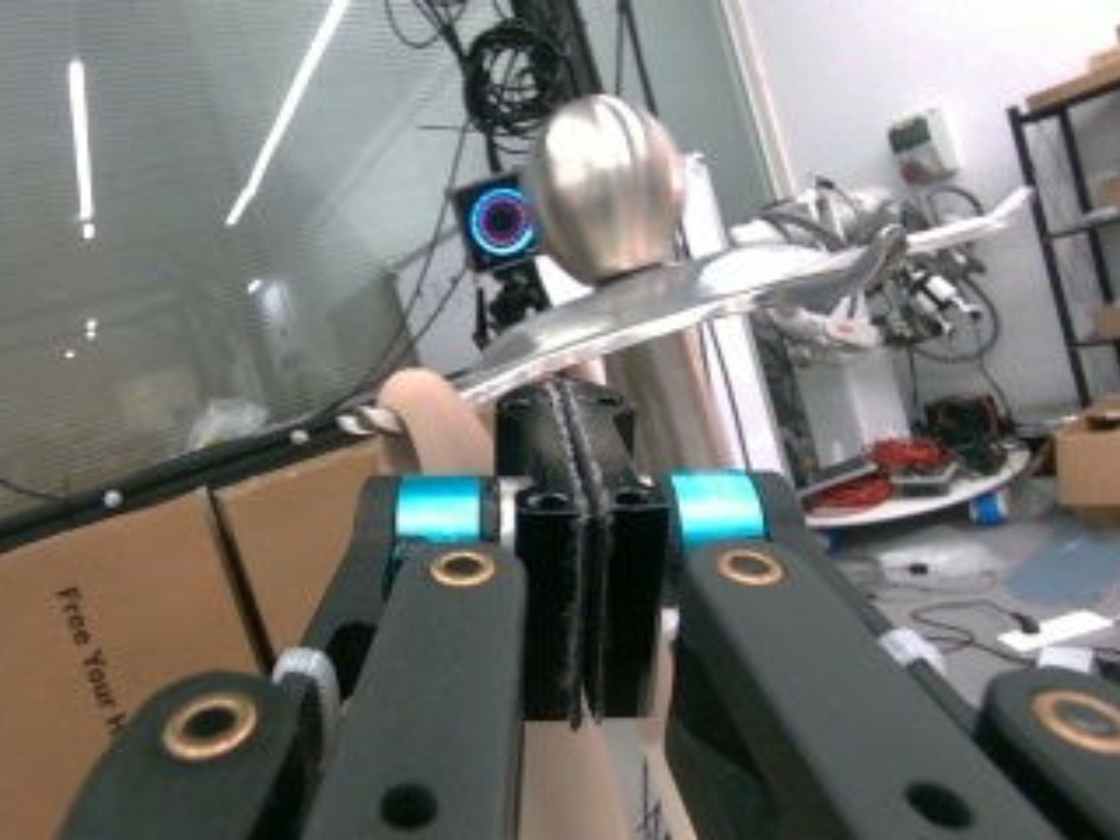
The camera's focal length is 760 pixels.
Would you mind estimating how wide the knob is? 2.9 cm
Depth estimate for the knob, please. That's 14.4 cm.
